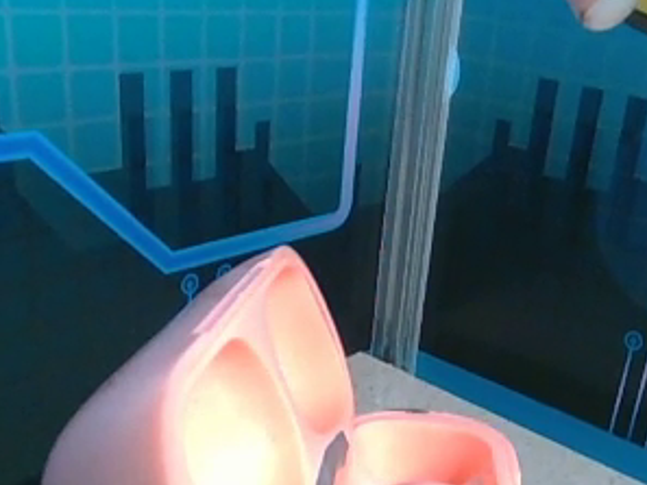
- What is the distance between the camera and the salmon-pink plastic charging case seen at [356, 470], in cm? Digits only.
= 9
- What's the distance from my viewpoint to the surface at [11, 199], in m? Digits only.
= 0.57
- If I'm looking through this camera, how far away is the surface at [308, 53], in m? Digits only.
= 0.73
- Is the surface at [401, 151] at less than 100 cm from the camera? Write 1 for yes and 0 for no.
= 1
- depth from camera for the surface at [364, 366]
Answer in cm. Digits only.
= 85
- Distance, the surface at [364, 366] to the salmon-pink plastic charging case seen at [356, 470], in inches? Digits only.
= 30
